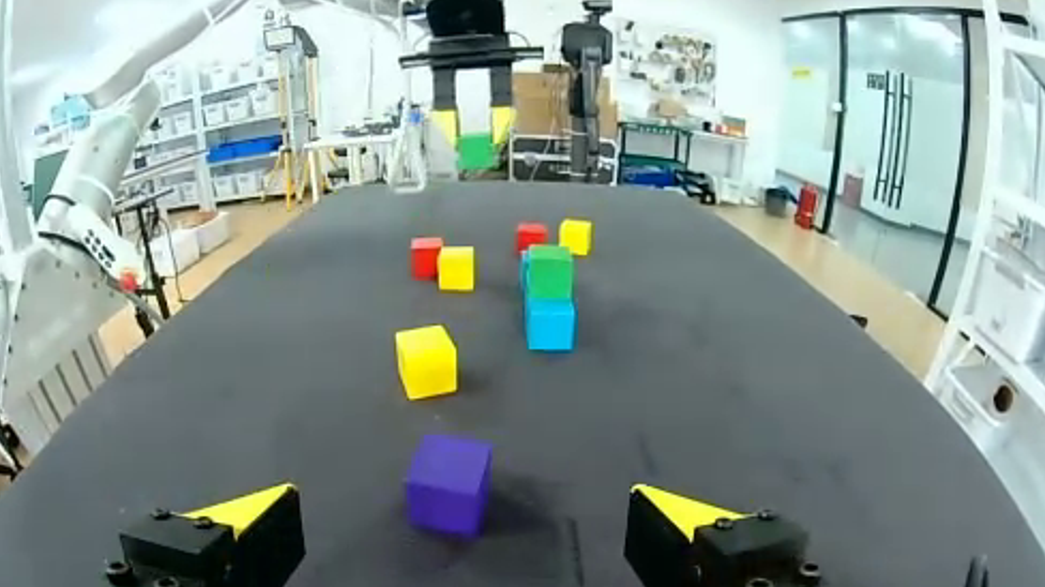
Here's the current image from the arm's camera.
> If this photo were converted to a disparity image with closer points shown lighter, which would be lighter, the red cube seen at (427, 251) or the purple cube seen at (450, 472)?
the purple cube
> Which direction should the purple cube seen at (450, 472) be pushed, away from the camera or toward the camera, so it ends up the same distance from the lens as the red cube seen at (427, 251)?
away from the camera
